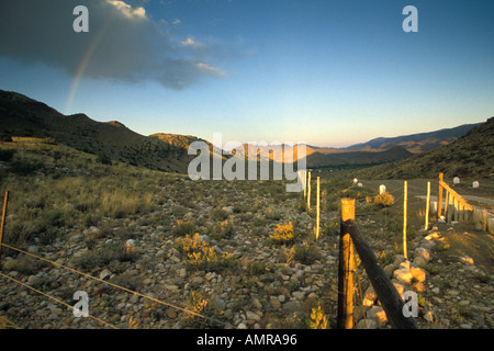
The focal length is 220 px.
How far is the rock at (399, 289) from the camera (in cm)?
386.2
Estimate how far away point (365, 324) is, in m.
3.215
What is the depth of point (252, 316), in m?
3.549
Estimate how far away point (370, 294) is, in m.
3.755
